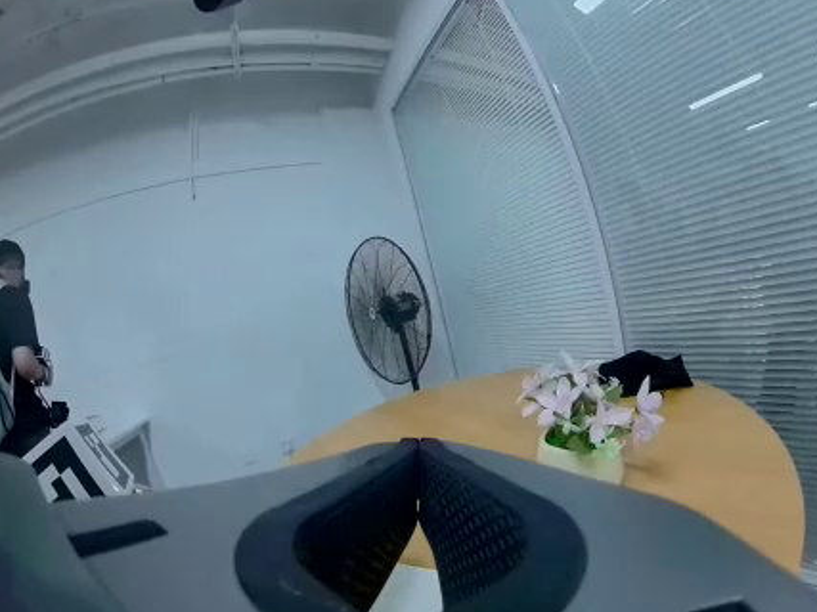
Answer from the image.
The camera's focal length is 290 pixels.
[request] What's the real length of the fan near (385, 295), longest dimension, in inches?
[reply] 32.5
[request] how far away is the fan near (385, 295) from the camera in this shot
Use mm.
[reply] 1554
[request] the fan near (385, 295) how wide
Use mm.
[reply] 442
